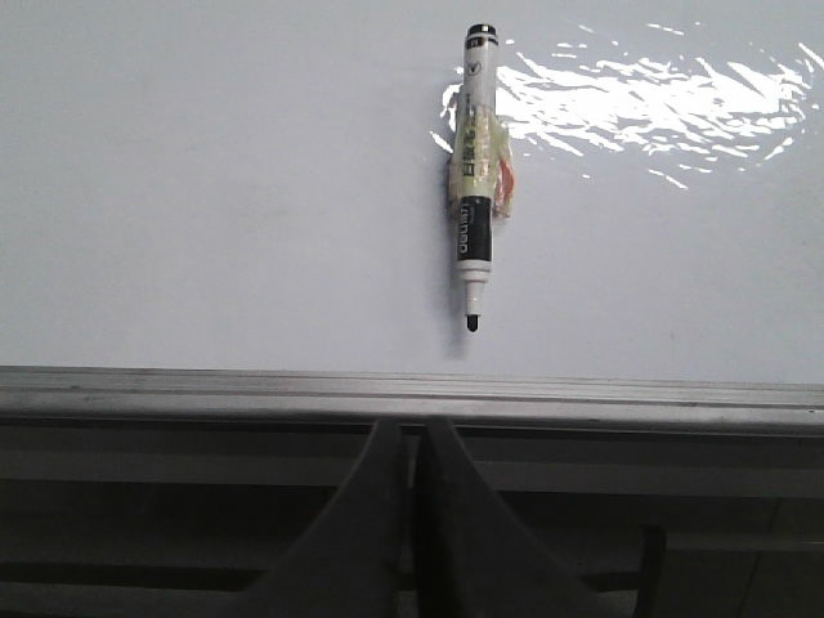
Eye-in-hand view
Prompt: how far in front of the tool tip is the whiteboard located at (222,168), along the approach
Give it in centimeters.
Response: 20.3

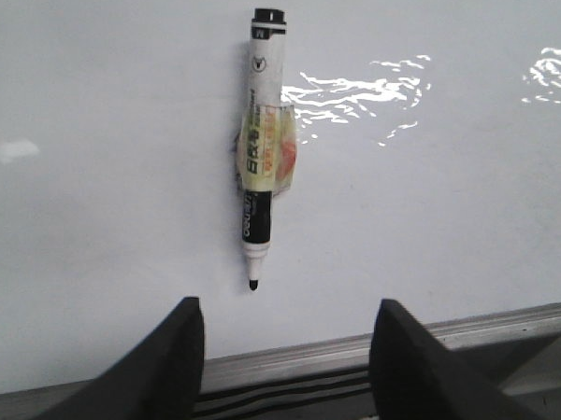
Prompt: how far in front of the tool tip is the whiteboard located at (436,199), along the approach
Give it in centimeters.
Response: 13.9

